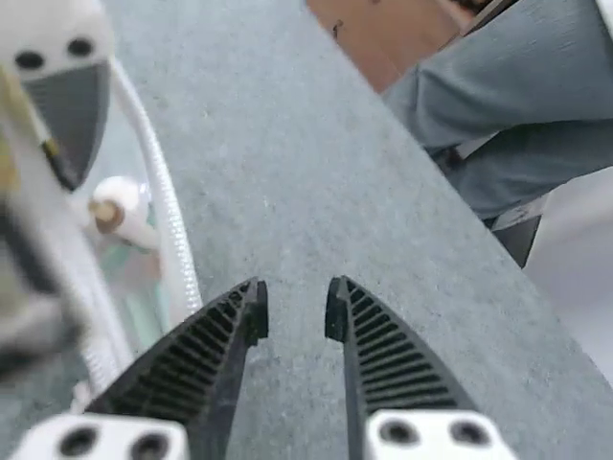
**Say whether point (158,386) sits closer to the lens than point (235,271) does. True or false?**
true

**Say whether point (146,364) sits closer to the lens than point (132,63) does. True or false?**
true

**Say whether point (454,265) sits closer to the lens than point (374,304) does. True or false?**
false

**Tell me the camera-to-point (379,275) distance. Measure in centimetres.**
approximately 41.8 cm

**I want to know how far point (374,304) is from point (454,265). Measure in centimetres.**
approximately 39.2 cm

